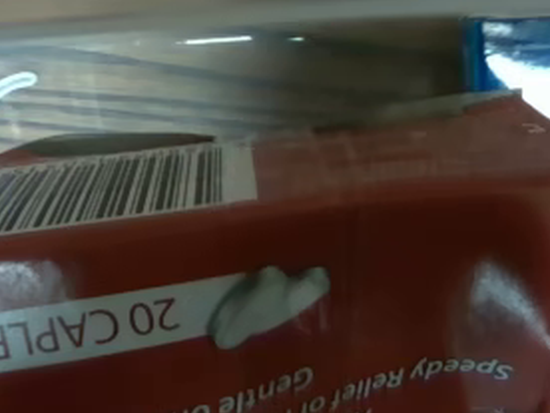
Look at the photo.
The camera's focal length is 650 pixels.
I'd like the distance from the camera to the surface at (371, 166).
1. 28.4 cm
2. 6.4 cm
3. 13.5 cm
2
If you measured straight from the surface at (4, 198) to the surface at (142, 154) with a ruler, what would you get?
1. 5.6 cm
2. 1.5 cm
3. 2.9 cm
2
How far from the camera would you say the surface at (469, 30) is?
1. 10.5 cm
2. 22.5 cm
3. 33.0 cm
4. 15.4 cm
1
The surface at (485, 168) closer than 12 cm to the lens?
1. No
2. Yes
2
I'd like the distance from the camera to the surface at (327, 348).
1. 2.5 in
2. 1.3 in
1
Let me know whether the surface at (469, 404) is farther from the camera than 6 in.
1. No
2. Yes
1
